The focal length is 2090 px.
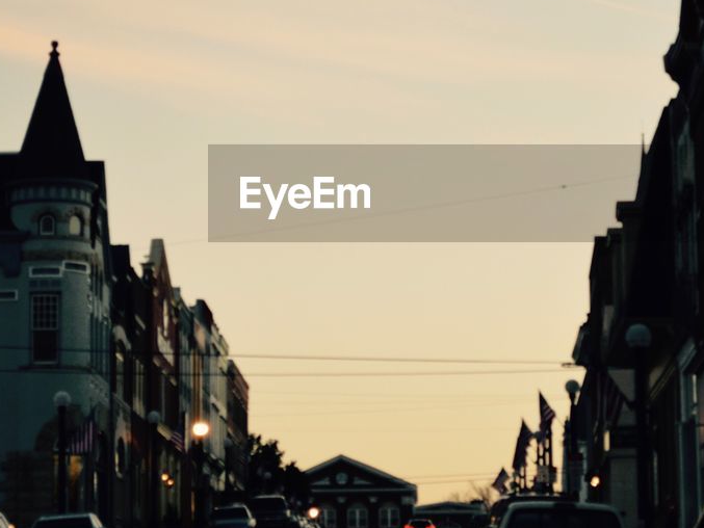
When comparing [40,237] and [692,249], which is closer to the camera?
[692,249]

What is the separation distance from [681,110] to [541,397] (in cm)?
1872

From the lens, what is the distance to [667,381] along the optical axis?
206ft

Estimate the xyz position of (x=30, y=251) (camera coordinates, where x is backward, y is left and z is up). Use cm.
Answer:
(-7561, 1158, 48)

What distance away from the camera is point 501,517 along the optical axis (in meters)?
26.6

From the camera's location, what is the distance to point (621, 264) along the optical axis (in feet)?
238

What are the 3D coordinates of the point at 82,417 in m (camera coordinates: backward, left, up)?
(-75.96, 9.73, -5.53)

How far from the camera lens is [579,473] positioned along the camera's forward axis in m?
73.7

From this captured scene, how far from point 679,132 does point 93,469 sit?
32.2 meters

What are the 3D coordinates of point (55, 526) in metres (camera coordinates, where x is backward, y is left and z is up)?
(-47.96, 6.74, -5.97)

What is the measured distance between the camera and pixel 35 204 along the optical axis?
248 ft

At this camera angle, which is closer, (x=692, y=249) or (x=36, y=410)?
(x=692, y=249)

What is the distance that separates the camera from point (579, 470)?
7135 centimetres

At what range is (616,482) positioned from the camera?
250 feet

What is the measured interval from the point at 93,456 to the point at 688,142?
100 feet

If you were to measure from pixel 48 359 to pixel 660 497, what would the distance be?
24.7 m

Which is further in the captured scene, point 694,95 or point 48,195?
point 48,195

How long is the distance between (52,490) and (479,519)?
43939mm

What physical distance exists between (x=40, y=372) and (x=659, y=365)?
2278 centimetres

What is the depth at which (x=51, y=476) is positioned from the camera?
7398 cm

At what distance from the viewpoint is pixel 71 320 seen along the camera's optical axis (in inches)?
2994
